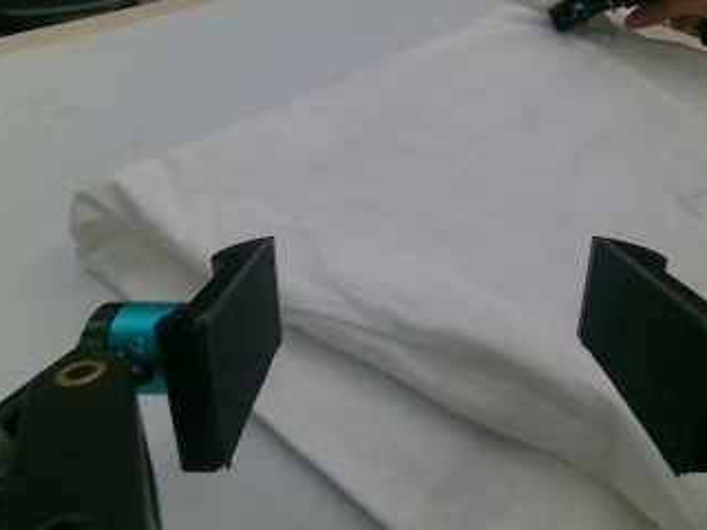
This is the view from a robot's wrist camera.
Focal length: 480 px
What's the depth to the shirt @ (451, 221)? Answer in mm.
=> 246 millimetres
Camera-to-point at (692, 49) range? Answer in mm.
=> 426 millimetres
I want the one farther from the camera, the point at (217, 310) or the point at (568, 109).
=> The point at (568, 109)
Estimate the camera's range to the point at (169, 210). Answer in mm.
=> 232 millimetres
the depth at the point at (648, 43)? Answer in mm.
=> 431 millimetres
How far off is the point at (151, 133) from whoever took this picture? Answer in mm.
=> 285 millimetres
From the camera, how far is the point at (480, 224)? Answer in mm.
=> 246 millimetres
